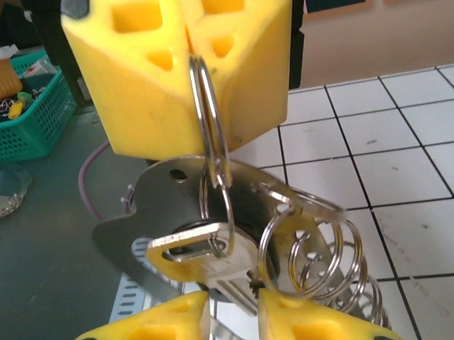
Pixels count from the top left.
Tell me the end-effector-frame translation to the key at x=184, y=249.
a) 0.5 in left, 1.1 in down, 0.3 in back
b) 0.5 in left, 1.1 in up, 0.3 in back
b)
